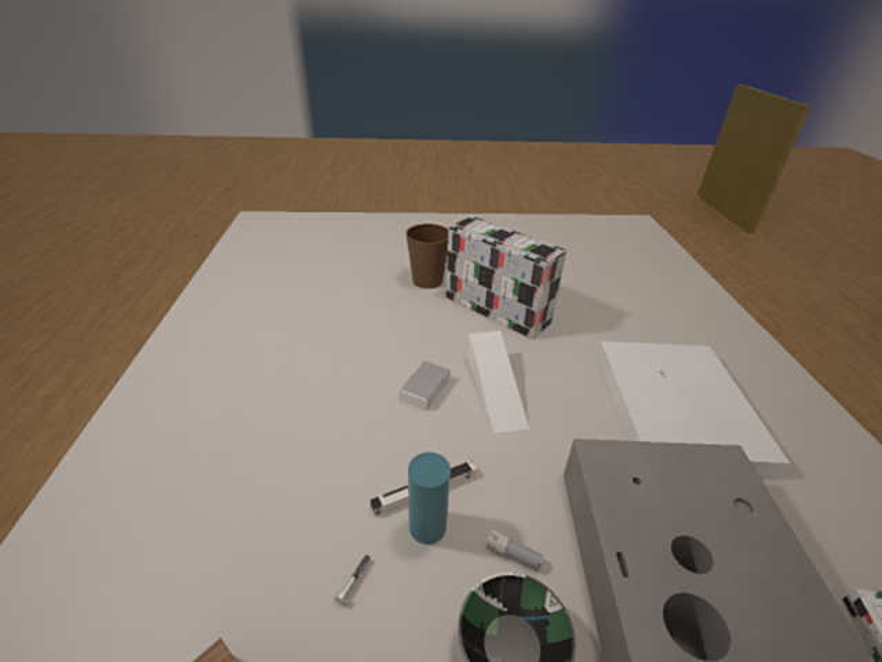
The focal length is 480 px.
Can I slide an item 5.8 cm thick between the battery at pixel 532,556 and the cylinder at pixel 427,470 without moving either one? nope
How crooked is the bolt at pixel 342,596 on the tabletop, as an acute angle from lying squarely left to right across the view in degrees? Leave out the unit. 64
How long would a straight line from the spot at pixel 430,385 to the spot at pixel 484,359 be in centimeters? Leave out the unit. 8.0
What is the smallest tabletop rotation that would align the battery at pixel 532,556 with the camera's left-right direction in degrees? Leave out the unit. 28
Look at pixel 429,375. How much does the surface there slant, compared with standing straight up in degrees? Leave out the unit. 90
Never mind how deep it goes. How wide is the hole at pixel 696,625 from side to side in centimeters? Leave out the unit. 4.5
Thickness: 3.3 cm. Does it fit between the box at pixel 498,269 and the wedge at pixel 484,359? yep
